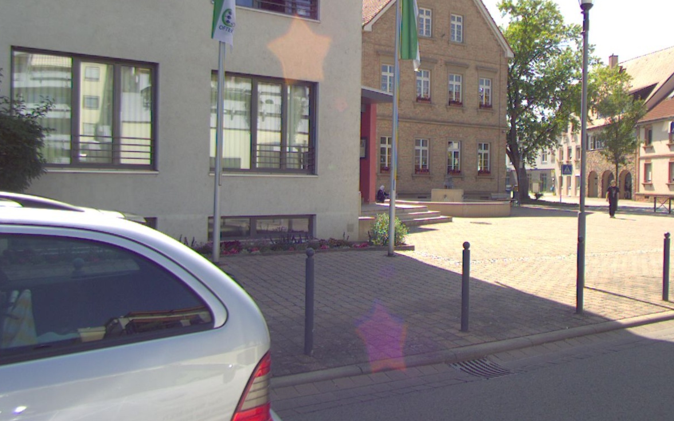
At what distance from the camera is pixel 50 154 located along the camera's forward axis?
1017cm

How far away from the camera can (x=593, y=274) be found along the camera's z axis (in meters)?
8.95

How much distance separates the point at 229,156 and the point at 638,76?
57323 mm

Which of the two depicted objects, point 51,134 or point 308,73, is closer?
point 51,134

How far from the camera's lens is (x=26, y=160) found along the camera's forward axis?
8.65 metres

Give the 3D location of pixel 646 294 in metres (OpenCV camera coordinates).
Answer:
(4.16, 1.09, 7.45)

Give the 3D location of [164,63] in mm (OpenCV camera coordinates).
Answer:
(-3231, -2655, 10651)

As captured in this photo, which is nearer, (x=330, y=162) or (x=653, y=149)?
(x=330, y=162)

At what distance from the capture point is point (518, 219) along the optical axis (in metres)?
19.8

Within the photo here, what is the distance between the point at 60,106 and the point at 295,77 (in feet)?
15.0

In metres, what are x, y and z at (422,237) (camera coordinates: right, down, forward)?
(2.01, 0.60, 13.11)

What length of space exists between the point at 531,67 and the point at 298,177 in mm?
35089

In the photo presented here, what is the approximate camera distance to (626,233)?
15708 mm

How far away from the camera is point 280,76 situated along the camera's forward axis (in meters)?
12.1

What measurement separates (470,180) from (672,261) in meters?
25.9

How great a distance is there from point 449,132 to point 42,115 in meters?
28.0

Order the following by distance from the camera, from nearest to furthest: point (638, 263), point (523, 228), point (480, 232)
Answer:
point (638, 263) → point (480, 232) → point (523, 228)

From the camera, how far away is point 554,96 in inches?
1596

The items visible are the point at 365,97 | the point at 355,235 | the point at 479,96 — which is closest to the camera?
the point at 355,235

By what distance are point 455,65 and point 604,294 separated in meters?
29.6

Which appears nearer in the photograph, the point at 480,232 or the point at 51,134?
the point at 51,134

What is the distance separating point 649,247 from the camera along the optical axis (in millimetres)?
12766

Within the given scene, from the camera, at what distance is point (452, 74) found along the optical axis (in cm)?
3523
